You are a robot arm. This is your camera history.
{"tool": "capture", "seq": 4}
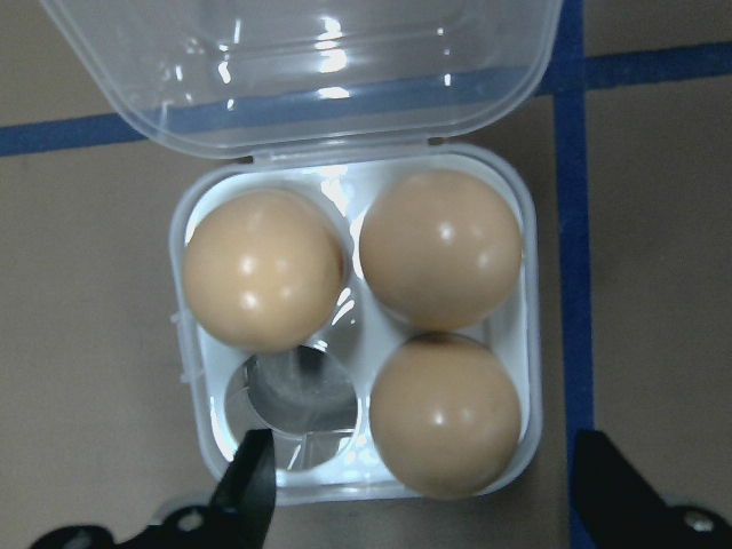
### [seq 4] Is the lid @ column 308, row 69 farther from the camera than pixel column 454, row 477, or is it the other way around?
The lid @ column 308, row 69 is the more distant one.

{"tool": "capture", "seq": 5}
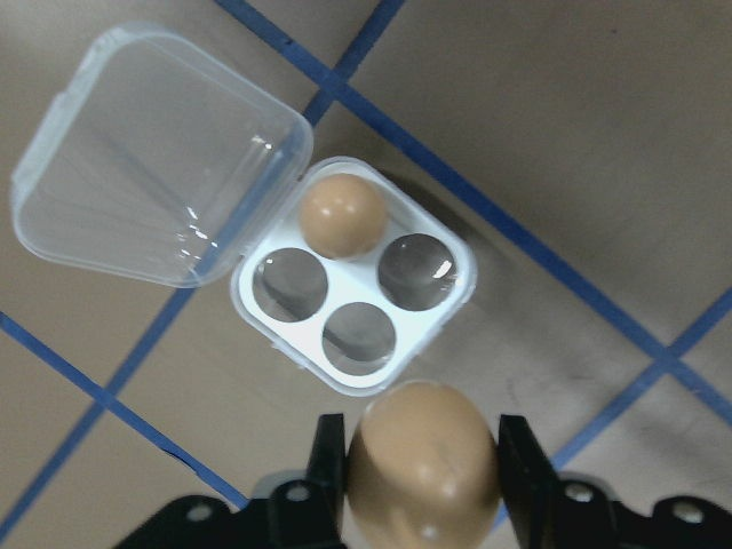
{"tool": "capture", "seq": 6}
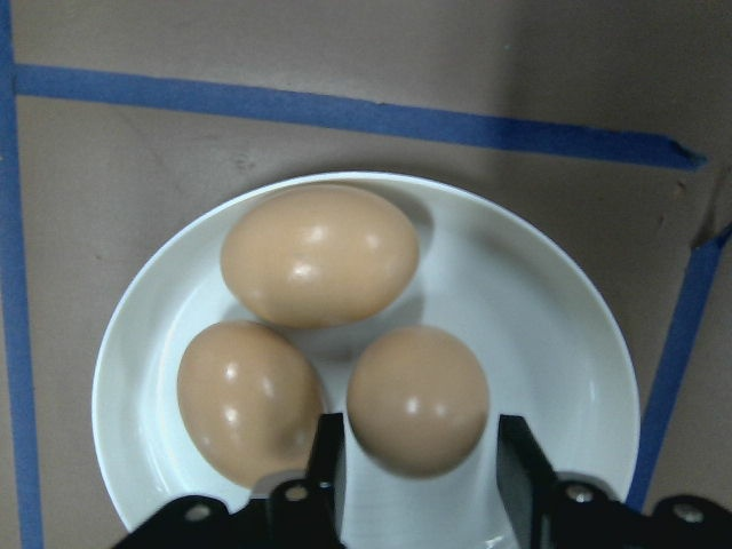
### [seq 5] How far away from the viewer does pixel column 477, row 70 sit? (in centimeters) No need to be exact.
I'd say 27 centimetres.

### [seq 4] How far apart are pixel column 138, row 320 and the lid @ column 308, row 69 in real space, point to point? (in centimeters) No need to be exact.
I get 11 centimetres.

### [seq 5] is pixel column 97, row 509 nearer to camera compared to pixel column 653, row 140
Nope

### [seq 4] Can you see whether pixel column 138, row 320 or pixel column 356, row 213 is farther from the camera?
The farther one is pixel column 138, row 320.

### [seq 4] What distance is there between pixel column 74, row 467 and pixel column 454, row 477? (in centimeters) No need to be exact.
15 centimetres

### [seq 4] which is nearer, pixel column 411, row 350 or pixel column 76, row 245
Pixel column 411, row 350 is closest.

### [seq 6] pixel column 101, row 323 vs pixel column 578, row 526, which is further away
Farther: pixel column 101, row 323

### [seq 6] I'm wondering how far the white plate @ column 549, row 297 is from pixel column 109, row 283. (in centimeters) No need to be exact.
It's about 15 centimetres.

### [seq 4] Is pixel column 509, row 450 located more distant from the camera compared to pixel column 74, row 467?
Nope

